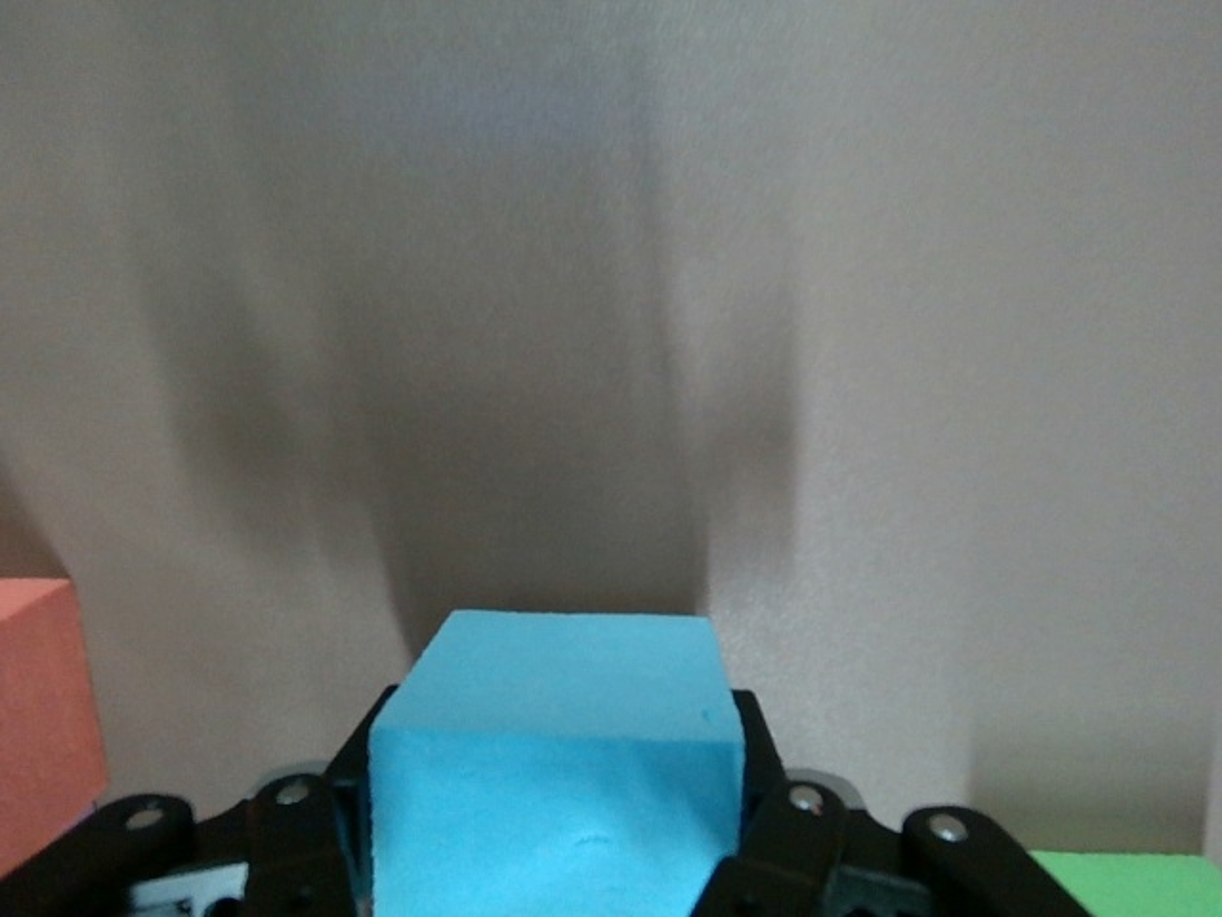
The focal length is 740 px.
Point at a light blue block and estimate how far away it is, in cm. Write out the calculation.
Position in the image: (558, 753)
Edges: (371, 764), (741, 764)
Span in pixels = 741 - 371 = 370 px
Actual span ≈ 5.9 cm
Distance from the camera = focal length · actual span / span in pixels = 740 · 5.9 / 370 = 11.8 cm
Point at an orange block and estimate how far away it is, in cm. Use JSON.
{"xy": [52, 765], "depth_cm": 17.9}
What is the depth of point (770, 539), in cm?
18.1
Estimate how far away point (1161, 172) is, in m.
0.161
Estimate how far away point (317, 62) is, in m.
0.157
